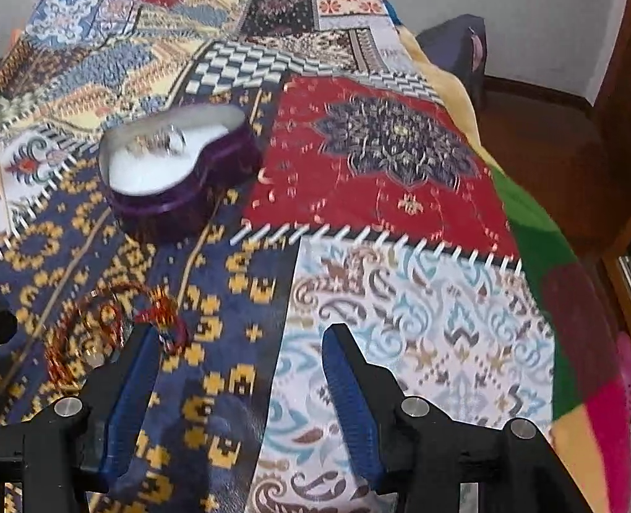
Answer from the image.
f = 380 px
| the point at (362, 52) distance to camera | 49.5 cm |
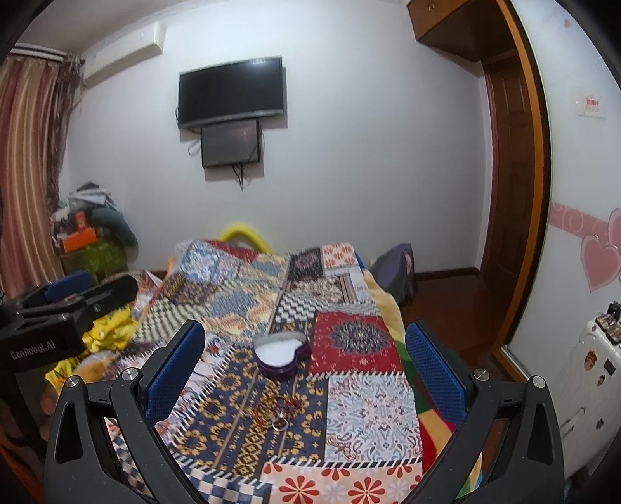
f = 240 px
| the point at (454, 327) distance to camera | 127.9 cm |
